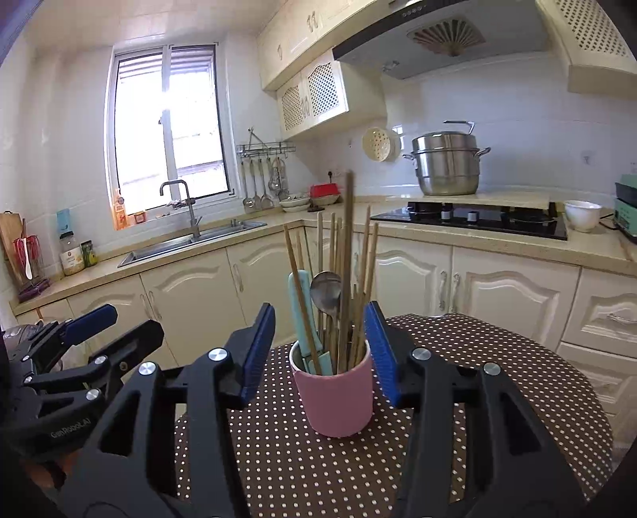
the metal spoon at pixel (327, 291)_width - 33 millimeters
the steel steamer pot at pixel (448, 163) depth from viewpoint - 789 millimeters
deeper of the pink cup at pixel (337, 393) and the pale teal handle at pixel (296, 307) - The pale teal handle
